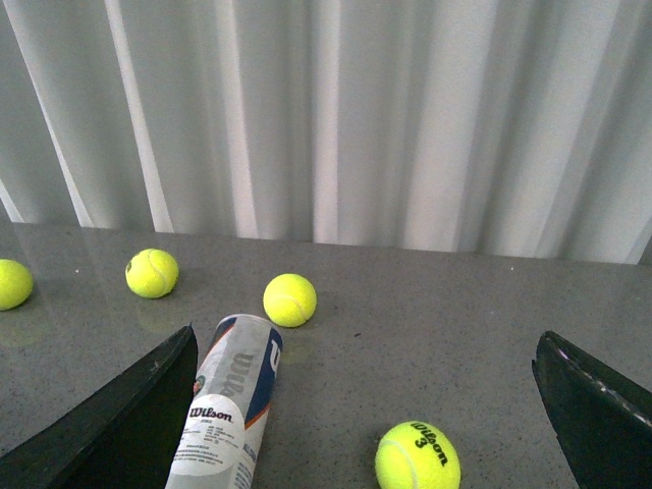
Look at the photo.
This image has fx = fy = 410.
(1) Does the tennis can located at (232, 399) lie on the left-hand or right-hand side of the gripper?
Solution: Hmm, left.
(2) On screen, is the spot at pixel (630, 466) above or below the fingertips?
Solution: The spot at pixel (630, 466) appears below the fingertips in the picture.
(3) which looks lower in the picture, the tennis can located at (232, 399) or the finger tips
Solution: In the picture, the tennis can located at (232, 399) appears lower than the finger tips.
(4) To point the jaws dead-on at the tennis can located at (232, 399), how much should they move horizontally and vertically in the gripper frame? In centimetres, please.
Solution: Move 8.8 cm to the left and 21.3 cm down.
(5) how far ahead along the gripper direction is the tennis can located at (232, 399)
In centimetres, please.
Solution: Still 15.8 cm.
